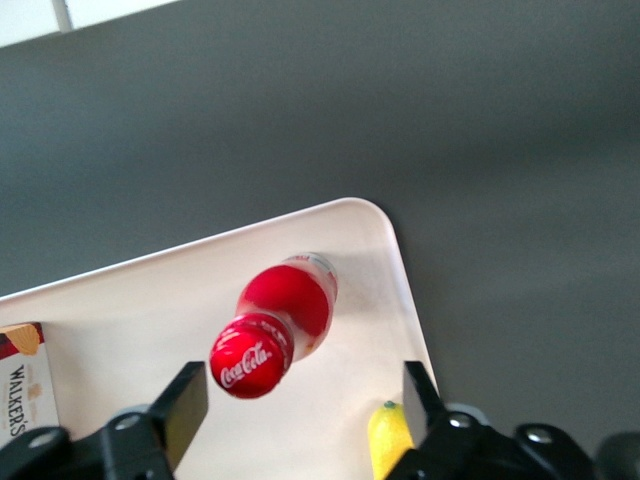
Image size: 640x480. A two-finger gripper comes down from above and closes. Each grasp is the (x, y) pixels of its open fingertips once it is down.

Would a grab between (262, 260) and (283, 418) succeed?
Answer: Yes

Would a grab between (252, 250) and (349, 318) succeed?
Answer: No

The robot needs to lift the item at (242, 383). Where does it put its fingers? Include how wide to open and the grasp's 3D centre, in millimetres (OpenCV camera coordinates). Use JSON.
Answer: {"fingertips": [[222, 292], [321, 360]], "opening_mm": 54, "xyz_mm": [-24, 39, 173]}

